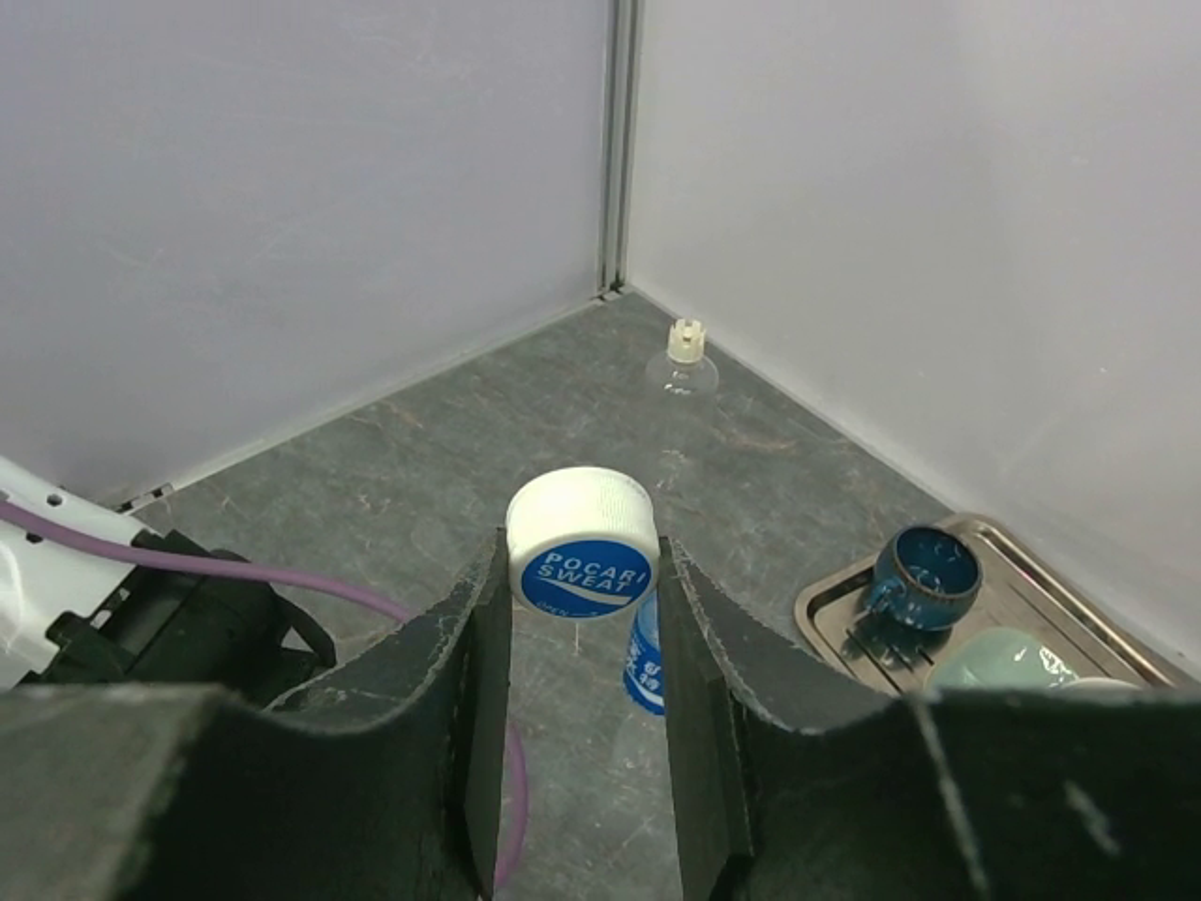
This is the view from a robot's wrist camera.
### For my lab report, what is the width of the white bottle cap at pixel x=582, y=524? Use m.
0.027

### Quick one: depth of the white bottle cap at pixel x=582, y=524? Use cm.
12.9

